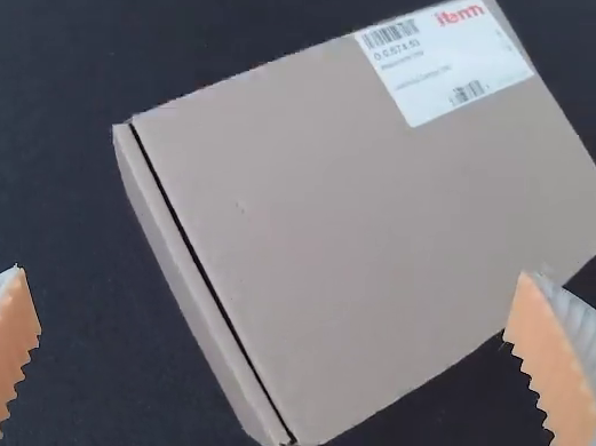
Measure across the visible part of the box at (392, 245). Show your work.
Physical span ≈ 12.9 cm
Endpoints: (290, 55), (455, 363)
Span in the image = √((455 − 290)² + (363 − 55)²) = 349 px
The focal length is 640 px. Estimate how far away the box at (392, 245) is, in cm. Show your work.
Depth = focal length × physical span ÷ span in the image = 640 × 12.9 ÷ 349 = 23.7 cm
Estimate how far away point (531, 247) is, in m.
0.229
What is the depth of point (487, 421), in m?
0.303
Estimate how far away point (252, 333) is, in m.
0.201
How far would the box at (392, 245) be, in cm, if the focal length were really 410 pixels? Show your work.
Depth = focal length × physical span ÷ span in the image = 410 × 12.9 ÷ 349 = 15.2 cm
